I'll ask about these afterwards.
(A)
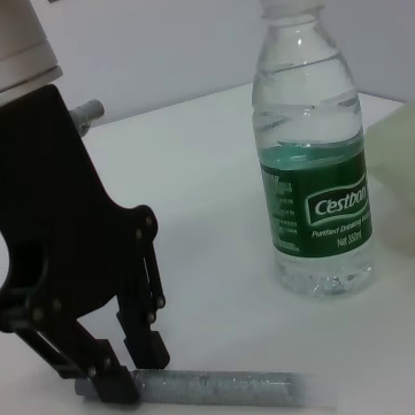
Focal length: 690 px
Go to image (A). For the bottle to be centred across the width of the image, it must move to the left.
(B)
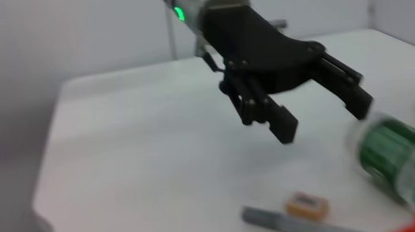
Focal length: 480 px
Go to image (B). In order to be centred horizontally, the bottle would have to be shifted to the left.
